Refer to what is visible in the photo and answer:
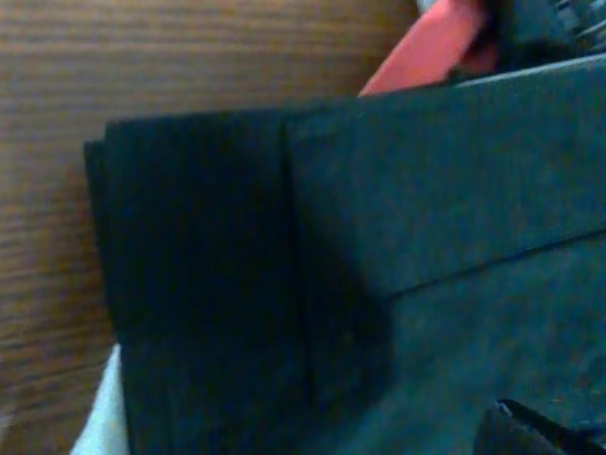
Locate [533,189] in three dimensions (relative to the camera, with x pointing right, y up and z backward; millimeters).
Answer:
(54, 9, -135)

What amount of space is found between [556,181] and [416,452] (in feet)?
0.24

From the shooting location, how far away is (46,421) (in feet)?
0.33

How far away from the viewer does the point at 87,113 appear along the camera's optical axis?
0.11 m

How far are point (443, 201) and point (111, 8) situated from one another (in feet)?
0.28

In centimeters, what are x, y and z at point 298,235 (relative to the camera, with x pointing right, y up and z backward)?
(-0.1, -0.2, -10.9)

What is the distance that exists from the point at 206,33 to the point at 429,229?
70mm

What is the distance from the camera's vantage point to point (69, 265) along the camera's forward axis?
0.10 metres

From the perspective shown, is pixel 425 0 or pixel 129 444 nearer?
pixel 129 444

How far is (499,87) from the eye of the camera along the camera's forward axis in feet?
0.42

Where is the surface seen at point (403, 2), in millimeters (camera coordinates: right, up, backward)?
(29, 67, -162)

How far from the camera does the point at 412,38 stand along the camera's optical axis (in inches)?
5.59

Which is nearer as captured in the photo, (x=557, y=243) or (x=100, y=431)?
(x=100, y=431)

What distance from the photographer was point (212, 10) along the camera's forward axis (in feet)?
0.42

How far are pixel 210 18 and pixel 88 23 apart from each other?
3.0cm

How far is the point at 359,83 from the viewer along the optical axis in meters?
0.15

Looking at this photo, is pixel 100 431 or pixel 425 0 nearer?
pixel 100 431

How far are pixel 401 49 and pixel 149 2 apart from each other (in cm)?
6.5

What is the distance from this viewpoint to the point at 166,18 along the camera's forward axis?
121mm

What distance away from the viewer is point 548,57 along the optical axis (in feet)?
0.48

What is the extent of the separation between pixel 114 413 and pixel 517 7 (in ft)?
0.45
